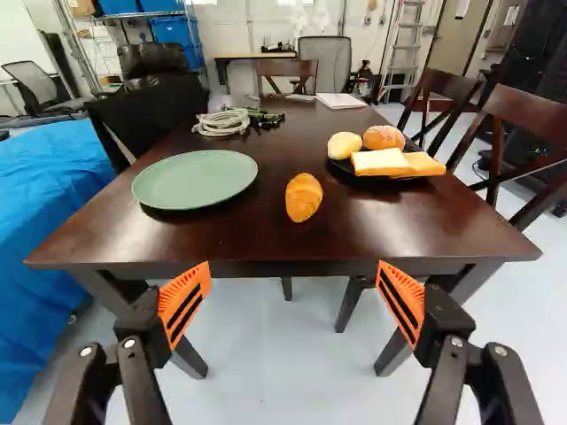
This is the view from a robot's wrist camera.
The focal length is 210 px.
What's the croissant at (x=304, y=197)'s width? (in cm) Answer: 6.5 cm
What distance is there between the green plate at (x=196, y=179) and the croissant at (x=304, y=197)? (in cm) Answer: 26.2 cm
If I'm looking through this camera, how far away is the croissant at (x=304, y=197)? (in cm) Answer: 35.8 cm
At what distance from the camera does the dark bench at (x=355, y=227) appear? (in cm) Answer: 35.7 cm
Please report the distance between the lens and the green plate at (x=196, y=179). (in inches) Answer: 18.4 in
